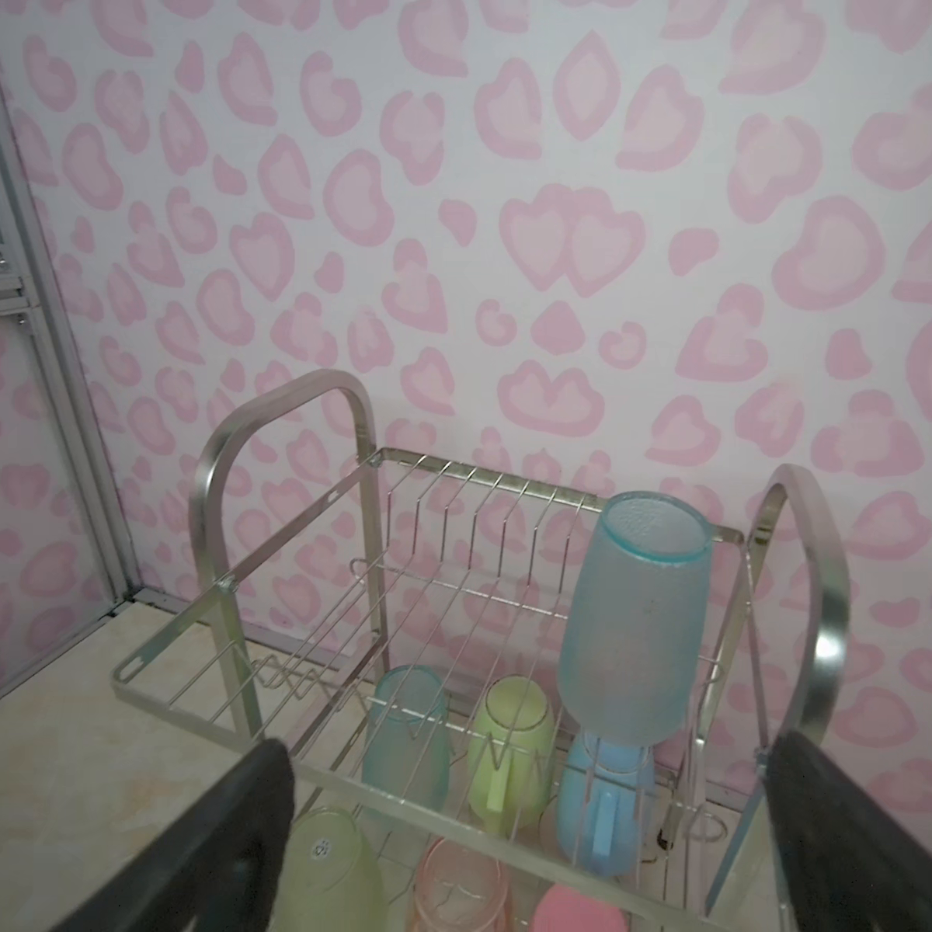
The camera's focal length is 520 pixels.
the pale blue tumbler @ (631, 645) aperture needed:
2.7 inches
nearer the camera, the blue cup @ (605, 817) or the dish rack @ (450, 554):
the blue cup
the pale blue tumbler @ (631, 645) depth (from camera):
10.7 inches
